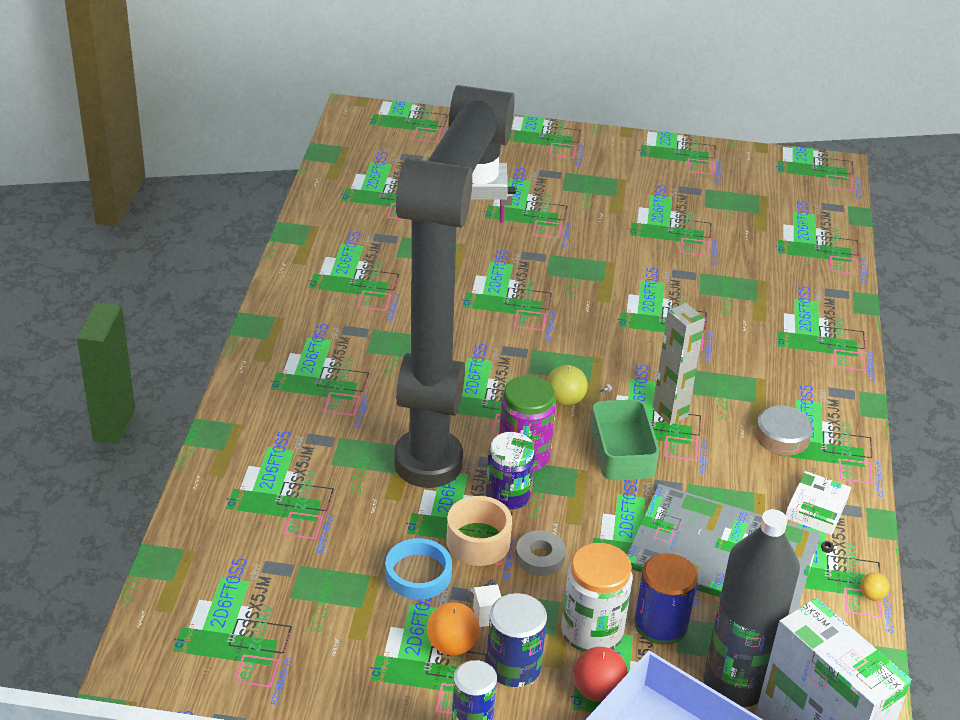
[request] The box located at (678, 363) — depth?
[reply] 2.41 m
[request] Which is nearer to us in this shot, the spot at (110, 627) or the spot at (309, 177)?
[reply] the spot at (110, 627)
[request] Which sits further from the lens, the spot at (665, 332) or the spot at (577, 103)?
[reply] the spot at (577, 103)
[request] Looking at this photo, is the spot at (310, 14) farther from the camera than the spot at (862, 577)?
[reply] yes
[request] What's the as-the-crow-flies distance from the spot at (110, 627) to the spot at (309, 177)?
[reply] 1.11 m
